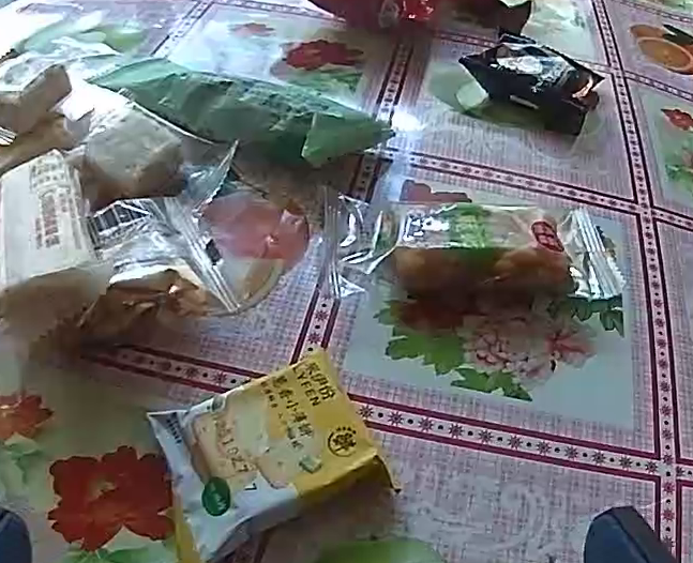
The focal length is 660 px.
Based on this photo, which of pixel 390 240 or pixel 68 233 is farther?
pixel 390 240

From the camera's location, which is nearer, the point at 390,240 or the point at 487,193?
the point at 390,240

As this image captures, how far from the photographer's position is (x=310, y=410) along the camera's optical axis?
18.2 centimetres

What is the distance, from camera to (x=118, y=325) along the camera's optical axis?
19.7cm

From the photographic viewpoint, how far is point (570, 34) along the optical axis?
37.5 centimetres

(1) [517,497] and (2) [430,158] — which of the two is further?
(2) [430,158]

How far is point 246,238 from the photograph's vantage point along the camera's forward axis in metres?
0.244

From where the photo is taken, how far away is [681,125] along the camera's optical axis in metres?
0.320

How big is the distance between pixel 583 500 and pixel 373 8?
10.62 inches

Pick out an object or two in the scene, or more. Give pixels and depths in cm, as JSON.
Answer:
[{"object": "long white bar", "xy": [41, 233], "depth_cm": 18.4}, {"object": "green packet", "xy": [246, 109], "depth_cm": 26.1}, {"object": "yellow biscuit pack", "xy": [268, 450], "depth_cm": 17.3}, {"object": "black packet", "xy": [532, 77], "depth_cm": 29.9}]

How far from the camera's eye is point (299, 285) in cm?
23.0

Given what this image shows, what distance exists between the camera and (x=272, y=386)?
186 millimetres

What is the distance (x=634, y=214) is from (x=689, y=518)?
0.449ft

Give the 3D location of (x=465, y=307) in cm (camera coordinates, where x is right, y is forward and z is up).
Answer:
(4.1, 22.8, -0.9)

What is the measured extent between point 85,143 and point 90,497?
14.5cm

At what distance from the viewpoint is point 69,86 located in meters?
0.260

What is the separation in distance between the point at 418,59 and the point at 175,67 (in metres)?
0.127

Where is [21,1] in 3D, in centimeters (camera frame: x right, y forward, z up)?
(-20.8, 36.8, 18.8)
